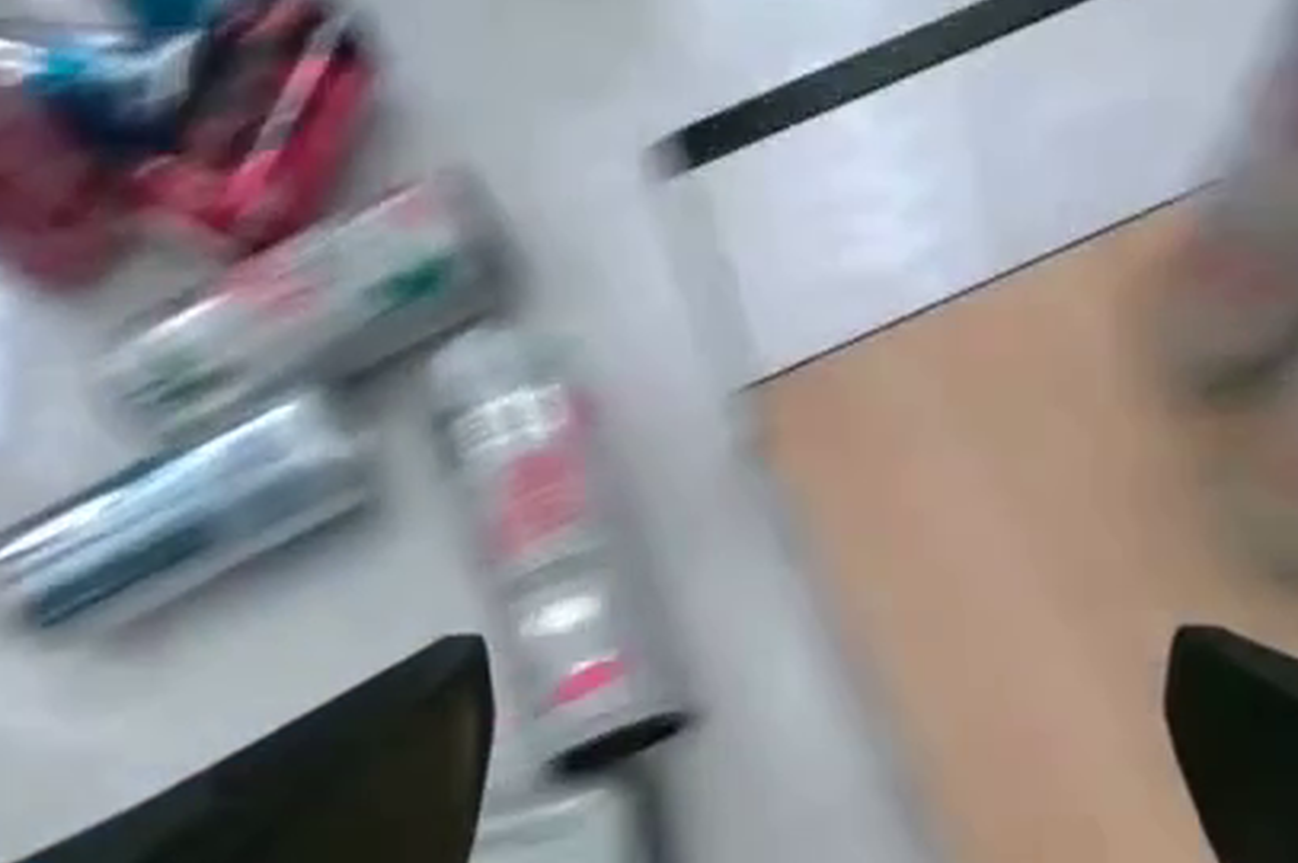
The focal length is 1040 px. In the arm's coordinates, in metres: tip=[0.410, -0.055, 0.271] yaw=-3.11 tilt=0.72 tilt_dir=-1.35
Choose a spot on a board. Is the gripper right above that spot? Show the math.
Board: pixel (1059, 586)
Going straight down, the gripper lands at: (885, 837)
Offset right in the picture ≈ 0.060 m
Offset up in the picture ≈ 0.075 m
Picture right, in the arm's axes = (cos(yaw), sin(yaw)) = (cos(-3.11), sin(-3.11)) = (-1.000, -0.032)
Picture up, in the arm's axes = (-sin(yaw), cos(yaw)) = (0.032, -1.000)
Move = offset right * picture right + offset up * picture up = 0.060 * (-1.000, -0.032) + 0.075 * (0.032, -1.000) = (-0.058, -0.077) m
New position = tip + move = (0.410, -0.055) + (-0.058, -0.077) = (0.352, -0.132) m
Length of the move = sqrt((-0.058)^2 + (-0.077)^2) = 0.096 m
Lined up (within 0.02 m)? 0.096 >= 0.02, so no
